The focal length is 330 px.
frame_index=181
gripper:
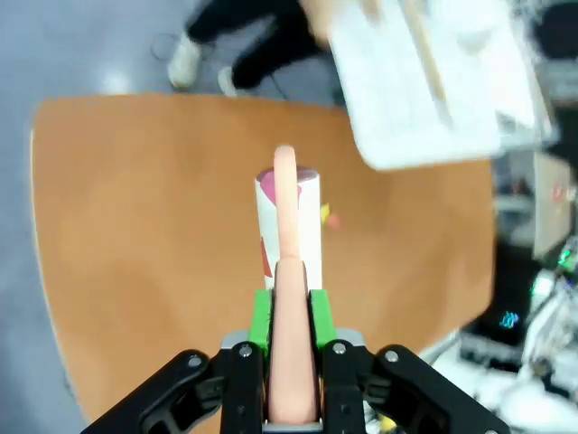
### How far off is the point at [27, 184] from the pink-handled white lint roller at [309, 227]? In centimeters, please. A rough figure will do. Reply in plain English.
119 cm

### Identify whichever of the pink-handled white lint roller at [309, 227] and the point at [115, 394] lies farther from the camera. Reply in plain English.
I think the point at [115, 394].

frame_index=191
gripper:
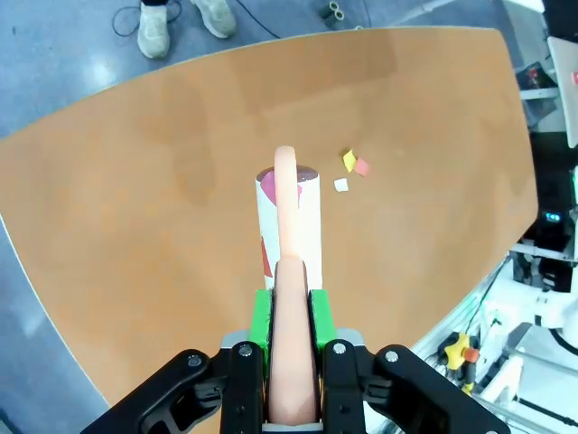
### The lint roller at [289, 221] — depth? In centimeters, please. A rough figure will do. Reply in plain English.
It's roughly 18 cm from the lens.

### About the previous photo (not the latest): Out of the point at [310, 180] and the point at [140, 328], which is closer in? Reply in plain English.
The nearer one is the point at [310, 180].

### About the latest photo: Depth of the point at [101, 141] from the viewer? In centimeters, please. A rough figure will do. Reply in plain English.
It's 33 cm away.

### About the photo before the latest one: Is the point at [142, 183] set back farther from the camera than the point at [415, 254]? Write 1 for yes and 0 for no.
0

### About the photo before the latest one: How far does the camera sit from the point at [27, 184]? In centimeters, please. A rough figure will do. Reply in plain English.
The point at [27, 184] sits about 90 cm away.

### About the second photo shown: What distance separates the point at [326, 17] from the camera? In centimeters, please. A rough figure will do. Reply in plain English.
About 136 cm.

